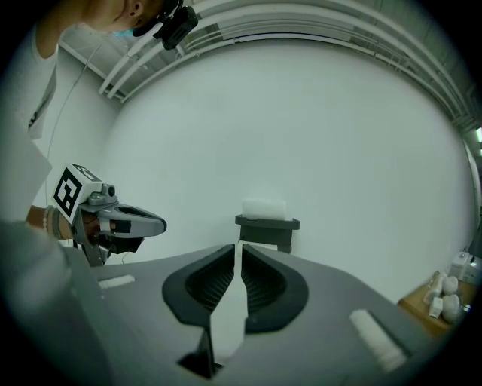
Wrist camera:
The distance from the camera to the roll at (263, 207) is 27 centimeters.
The real-world length of the roll at (263, 207) comes to approximately 11 centimeters.
